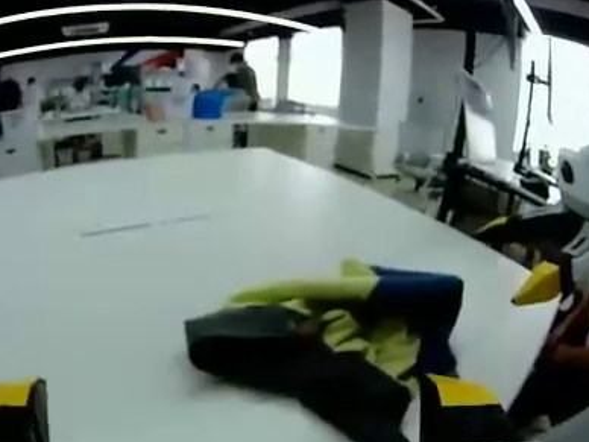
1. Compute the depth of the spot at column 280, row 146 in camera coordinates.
I'd estimate 135.8 in.
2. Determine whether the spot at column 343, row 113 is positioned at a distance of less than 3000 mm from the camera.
no
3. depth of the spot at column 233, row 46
Estimated at 237.2 in.
